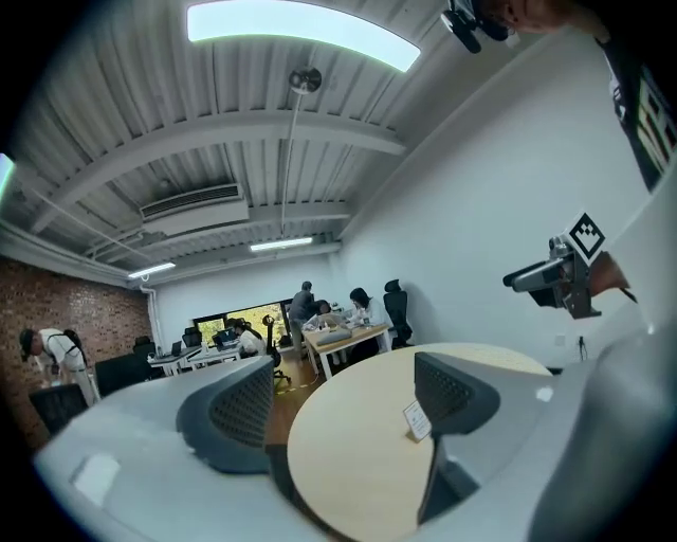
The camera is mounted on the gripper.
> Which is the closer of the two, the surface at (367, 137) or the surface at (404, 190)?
The surface at (367, 137), I think.
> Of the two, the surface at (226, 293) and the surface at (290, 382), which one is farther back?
Looks like the surface at (226, 293).
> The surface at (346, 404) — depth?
0.55 m from the camera.
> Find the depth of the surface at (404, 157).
Close to 1.58 m.
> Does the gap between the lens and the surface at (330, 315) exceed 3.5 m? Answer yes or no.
No
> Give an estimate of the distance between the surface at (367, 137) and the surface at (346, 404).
Roughly 2.06 m.
